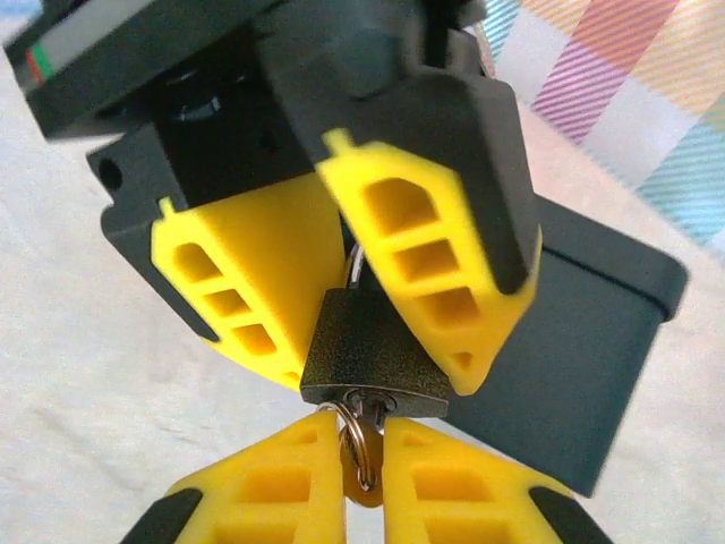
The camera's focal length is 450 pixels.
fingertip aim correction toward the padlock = right by 0.0 cm, up by 1.7 cm
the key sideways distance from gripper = left by 0.1 cm
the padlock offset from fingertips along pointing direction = 1.0 cm
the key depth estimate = 8.4 cm
